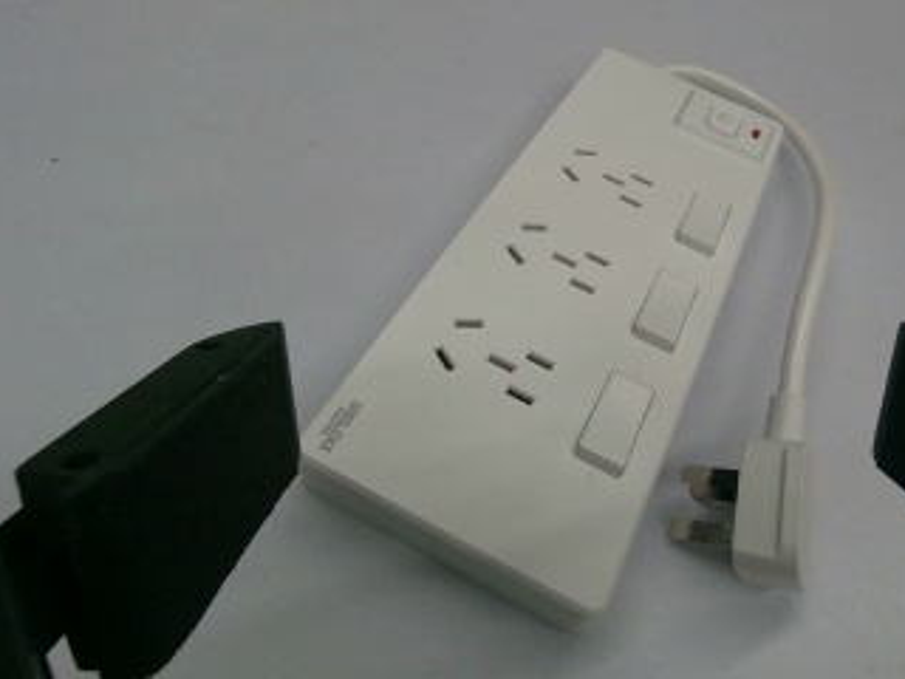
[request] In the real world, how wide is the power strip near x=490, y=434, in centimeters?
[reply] Maybe 8.5 cm.
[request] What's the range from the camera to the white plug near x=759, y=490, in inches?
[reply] The white plug near x=759, y=490 sits about 6.2 in away.
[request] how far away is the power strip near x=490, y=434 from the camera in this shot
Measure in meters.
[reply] It's 0.162 m away.
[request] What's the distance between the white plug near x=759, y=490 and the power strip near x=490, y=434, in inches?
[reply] Somewhere around 2.8 in.
